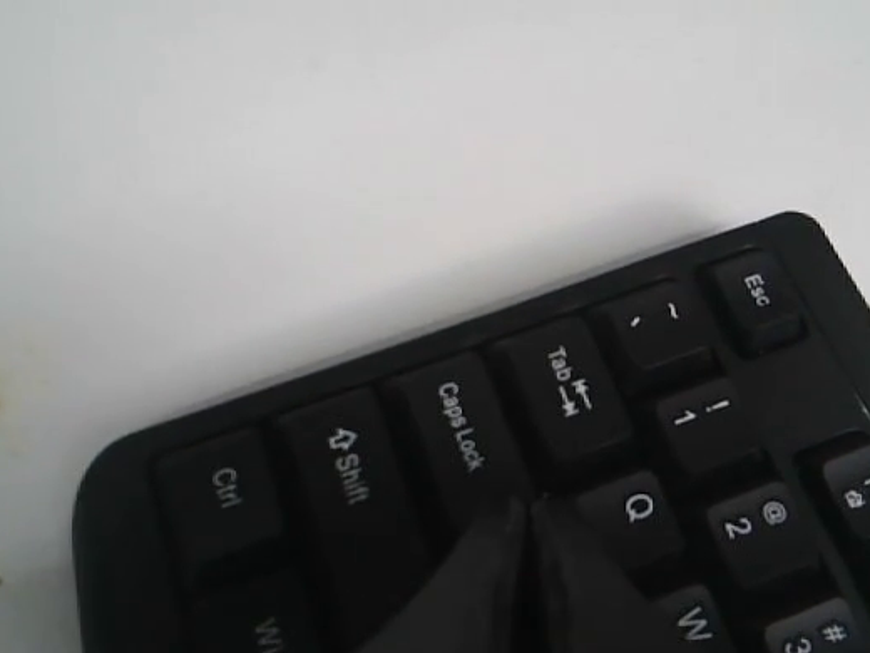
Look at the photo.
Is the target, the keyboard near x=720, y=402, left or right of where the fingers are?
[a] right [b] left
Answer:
a
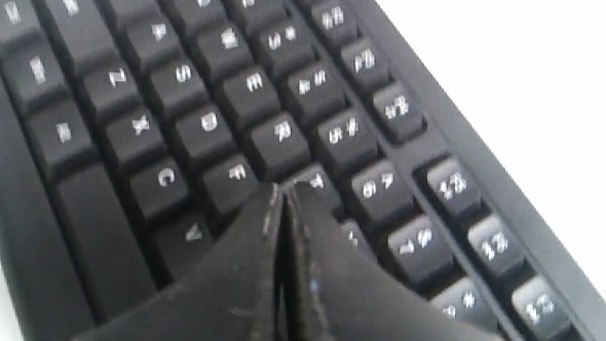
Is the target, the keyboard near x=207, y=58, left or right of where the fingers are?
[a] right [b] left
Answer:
b
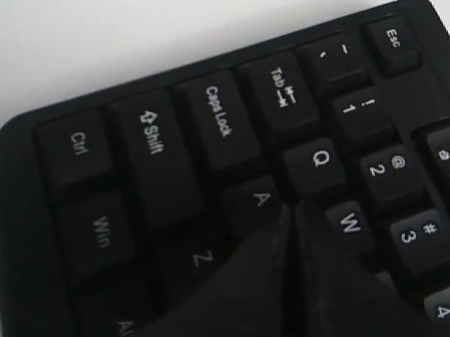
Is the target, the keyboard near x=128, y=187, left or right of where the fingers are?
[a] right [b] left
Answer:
b
